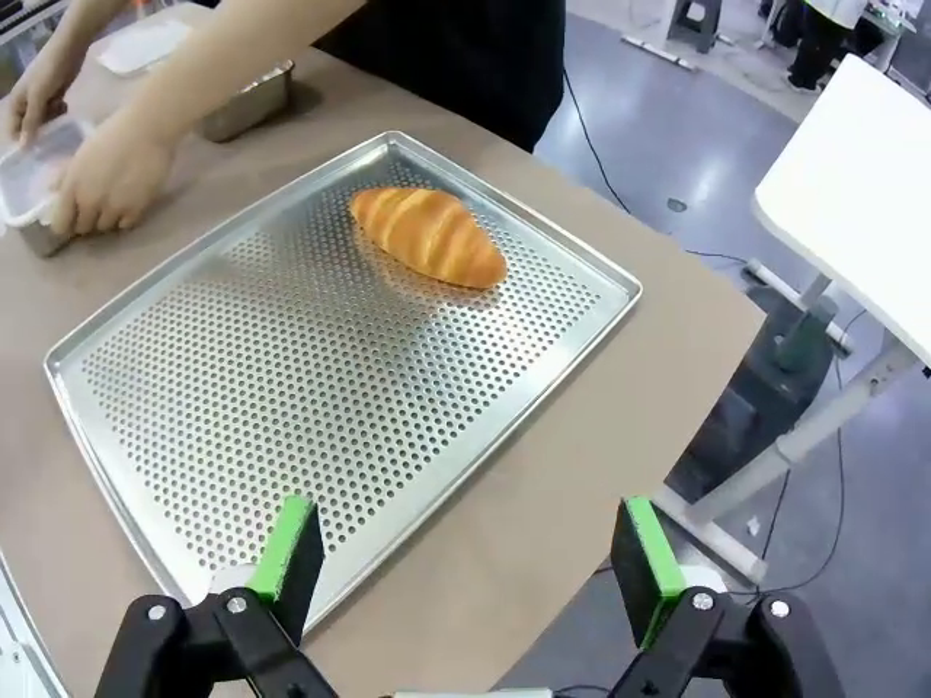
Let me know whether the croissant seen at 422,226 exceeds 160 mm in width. nope
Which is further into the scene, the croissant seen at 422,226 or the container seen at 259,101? container
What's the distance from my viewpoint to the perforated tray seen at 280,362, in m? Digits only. 0.362
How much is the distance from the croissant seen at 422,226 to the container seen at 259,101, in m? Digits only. 0.289
